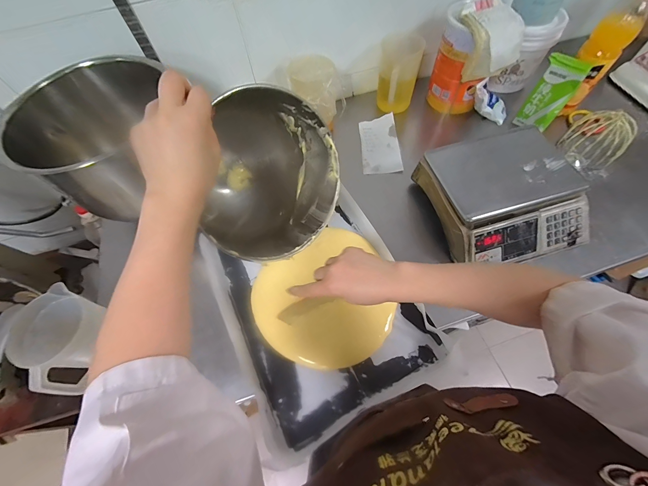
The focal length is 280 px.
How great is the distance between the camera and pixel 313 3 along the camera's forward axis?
1.048 m

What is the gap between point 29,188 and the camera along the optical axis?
1.017 m

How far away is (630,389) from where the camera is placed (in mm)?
207

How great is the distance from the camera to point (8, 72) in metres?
0.715

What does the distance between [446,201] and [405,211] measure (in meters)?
0.186

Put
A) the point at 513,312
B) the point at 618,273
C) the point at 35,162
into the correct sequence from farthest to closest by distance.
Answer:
the point at 618,273, the point at 35,162, the point at 513,312

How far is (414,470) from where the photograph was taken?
8.66 inches

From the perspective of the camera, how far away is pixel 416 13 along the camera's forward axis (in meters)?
0.953

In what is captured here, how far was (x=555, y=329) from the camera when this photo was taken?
0.987ft

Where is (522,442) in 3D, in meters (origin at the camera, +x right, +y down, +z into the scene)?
(0.154, 0.155, 0.219)

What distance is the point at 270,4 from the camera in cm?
105.2

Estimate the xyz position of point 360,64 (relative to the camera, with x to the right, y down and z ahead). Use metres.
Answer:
(0.125, -0.603, 0.956)

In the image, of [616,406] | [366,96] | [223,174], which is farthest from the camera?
[366,96]

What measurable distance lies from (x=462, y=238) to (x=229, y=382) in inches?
24.39

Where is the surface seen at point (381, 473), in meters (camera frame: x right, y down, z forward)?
(0.045, 0.182, 0.224)

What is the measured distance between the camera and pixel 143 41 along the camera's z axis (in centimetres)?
71.8

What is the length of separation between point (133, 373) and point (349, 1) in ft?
4.199

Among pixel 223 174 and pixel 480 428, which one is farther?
pixel 223 174

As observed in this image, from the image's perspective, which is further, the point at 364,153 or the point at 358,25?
the point at 358,25

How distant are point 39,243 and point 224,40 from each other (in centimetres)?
114.9

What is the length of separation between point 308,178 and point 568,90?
82.4 centimetres

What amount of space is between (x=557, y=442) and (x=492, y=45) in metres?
0.900

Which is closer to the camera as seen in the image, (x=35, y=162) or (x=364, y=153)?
(x=35, y=162)
